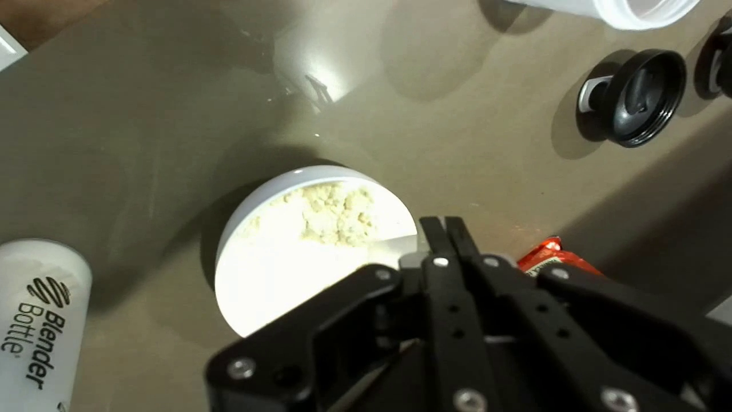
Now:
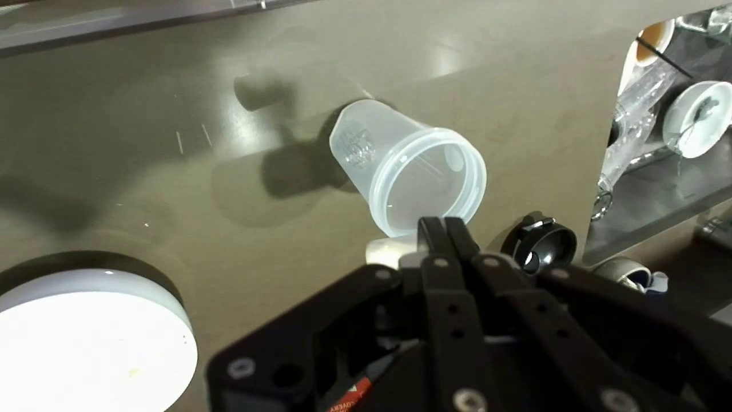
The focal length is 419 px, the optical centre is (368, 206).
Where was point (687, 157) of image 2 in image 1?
out of view
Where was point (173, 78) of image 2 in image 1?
out of view
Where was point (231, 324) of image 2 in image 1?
[424, 217]
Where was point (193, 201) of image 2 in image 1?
[365, 83]
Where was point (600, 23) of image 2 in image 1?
out of view
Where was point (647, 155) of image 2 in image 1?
out of view
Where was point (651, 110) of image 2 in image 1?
out of view
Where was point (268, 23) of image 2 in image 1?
out of view
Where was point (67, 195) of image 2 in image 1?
[256, 102]
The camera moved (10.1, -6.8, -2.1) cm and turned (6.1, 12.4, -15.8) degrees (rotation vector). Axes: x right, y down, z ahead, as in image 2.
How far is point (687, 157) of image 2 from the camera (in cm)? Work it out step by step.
In image 1: out of view, so can't triangulate
Depth by eye ≈ 102.5 cm
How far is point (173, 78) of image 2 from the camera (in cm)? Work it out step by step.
In image 1: out of view, so can't triangulate
Depth by eye ≈ 31.7 cm
